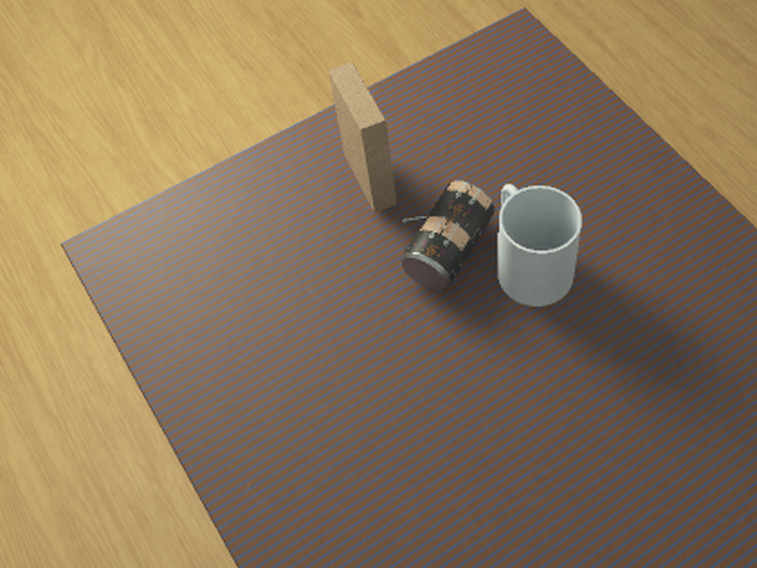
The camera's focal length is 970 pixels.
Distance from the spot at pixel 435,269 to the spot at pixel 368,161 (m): 0.15
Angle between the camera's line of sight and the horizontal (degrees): 58
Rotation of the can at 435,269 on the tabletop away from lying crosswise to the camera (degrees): 60
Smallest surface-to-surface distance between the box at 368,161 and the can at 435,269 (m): 0.06
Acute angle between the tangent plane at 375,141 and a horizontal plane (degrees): 90
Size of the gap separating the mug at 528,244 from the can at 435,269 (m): 0.01
